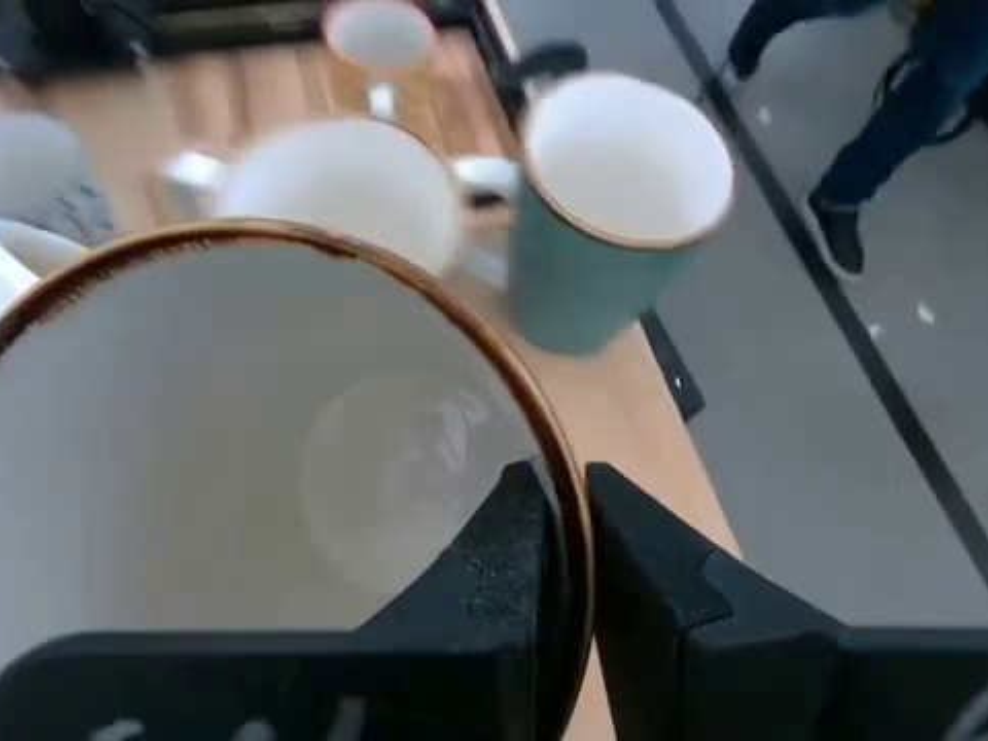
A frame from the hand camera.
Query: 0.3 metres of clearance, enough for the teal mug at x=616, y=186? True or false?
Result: true
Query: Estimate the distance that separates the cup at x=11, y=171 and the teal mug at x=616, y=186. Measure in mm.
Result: 395 millimetres
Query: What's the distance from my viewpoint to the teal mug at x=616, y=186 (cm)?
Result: 29.0 centimetres
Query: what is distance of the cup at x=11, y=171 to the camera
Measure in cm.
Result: 42.7 centimetres
